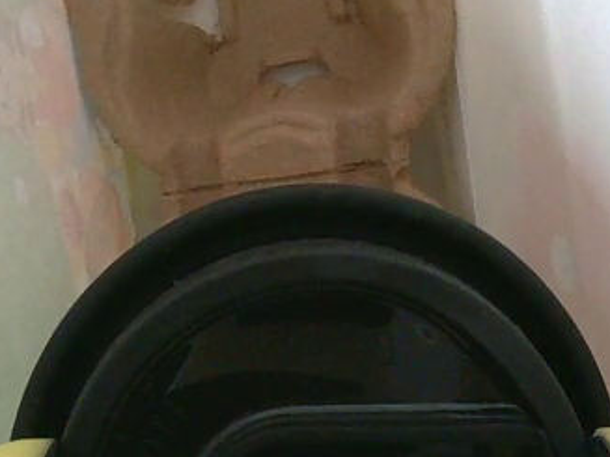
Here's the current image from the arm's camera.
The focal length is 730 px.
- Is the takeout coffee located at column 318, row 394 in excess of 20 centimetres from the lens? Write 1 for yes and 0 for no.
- 0
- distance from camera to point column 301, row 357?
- Around 8.6 centimetres
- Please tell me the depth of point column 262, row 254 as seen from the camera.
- Around 8.5 centimetres
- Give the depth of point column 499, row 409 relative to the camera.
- Around 8.5 centimetres
